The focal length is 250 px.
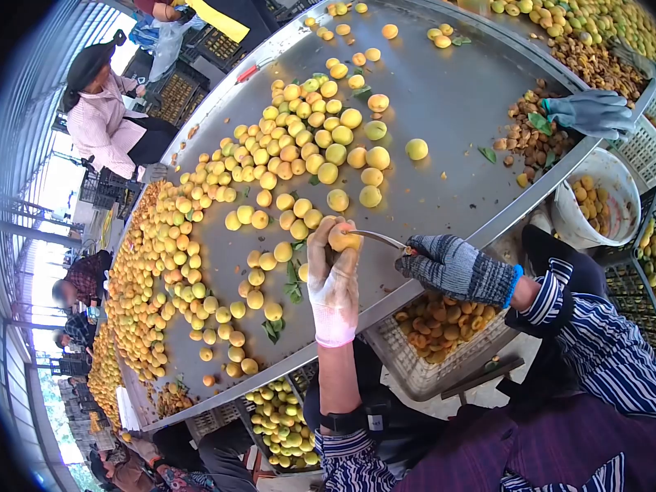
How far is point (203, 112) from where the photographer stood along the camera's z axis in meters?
0.862

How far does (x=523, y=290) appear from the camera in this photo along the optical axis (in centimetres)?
19.8

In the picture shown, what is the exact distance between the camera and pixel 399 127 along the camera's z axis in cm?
48.1

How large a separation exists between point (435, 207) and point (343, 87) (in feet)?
1.360

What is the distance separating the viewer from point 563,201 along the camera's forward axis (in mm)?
453

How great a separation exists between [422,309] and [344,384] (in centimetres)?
48.9

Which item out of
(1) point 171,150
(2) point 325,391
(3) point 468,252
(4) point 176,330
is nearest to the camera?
(3) point 468,252

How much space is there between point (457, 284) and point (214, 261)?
2.165 ft

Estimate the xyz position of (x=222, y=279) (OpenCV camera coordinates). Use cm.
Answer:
(-29.9, 9.3, 66.5)

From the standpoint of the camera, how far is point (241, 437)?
66.3cm

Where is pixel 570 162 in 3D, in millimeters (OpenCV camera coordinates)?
(397, -148, 254)

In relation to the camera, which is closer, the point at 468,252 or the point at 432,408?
the point at 468,252

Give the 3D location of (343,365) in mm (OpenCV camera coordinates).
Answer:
(18, 156, 303)

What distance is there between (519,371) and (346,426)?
0.630 metres

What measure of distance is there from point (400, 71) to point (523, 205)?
16.85 inches

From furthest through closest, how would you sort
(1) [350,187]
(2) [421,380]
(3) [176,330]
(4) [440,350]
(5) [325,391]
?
(3) [176,330]
(4) [440,350]
(2) [421,380]
(1) [350,187]
(5) [325,391]

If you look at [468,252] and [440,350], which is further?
[440,350]

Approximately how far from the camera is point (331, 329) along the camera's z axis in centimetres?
29.5

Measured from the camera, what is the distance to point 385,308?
1.301 ft

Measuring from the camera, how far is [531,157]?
0.326 metres

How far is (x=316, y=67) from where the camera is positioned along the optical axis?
2.014ft

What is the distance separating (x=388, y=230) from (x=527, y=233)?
0.387 m

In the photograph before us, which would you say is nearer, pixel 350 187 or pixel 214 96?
pixel 350 187
